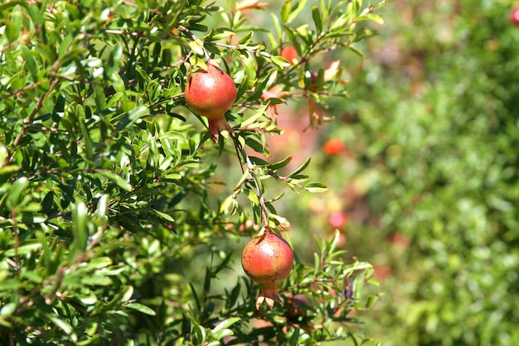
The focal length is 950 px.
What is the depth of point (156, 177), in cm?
106.3
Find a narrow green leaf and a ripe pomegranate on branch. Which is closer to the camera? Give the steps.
Narrow green leaf: pixel (80, 226), depth ~ 86.7 cm
Ripe pomegranate on branch: pixel (268, 265), depth ~ 101.0 cm
Depths: 86.7 < 101.0
Closer to the camera: narrow green leaf
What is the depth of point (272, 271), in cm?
101.2
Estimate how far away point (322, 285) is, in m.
1.218
